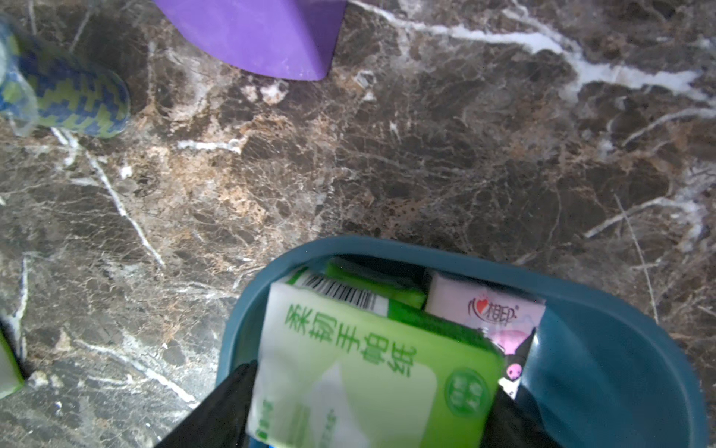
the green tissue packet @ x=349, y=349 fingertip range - 3.6 cm
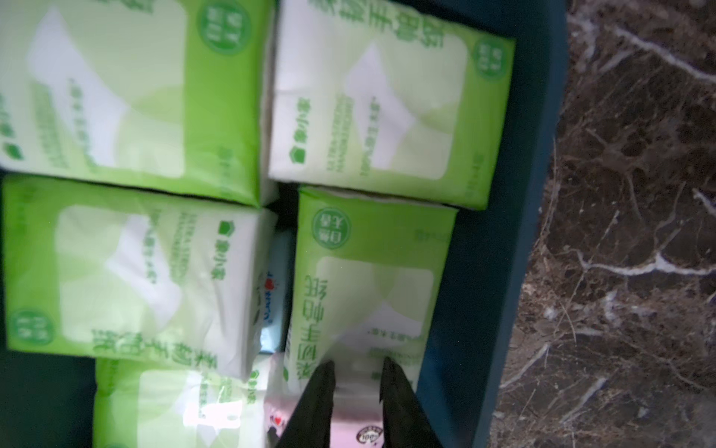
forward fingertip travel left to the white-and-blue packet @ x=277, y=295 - 1.8 cm
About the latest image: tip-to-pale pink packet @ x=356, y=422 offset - 0.0 cm right, then 1.6 cm down, then 0.7 cm back
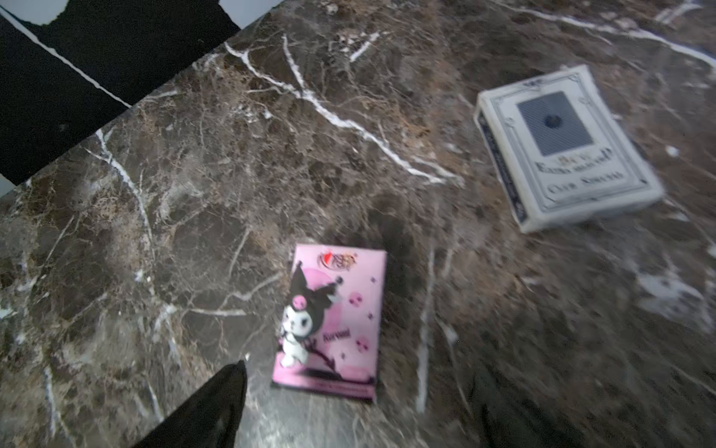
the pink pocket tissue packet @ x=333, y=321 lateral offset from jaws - 1.2 cm left
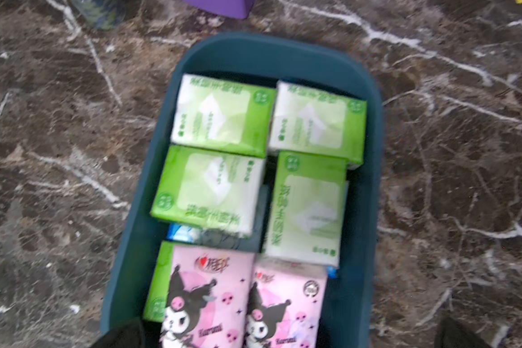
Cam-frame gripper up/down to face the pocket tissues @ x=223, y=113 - up
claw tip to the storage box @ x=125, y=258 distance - 14.6 cm
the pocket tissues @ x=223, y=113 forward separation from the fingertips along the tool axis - 15.4 cm
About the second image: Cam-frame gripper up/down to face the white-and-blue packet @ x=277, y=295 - up
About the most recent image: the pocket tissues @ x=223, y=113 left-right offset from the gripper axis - 4.9 cm left
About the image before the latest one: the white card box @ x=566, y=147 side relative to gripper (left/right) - right
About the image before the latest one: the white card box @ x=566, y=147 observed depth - 14.5 cm
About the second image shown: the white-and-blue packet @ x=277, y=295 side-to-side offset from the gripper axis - 3.3 cm left
